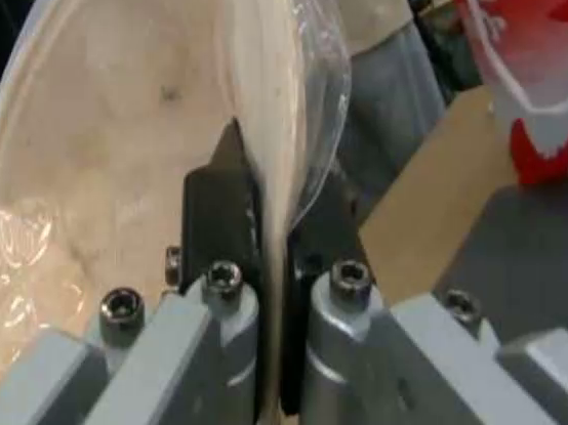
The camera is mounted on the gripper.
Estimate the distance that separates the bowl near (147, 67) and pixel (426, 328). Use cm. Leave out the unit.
12.5

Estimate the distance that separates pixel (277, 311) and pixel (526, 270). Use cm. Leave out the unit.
60.2

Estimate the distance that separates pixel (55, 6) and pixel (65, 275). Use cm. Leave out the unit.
7.7

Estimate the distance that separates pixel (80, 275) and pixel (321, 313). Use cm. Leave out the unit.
12.0

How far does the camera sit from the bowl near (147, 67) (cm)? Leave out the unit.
17.3

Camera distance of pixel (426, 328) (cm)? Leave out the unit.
8.6

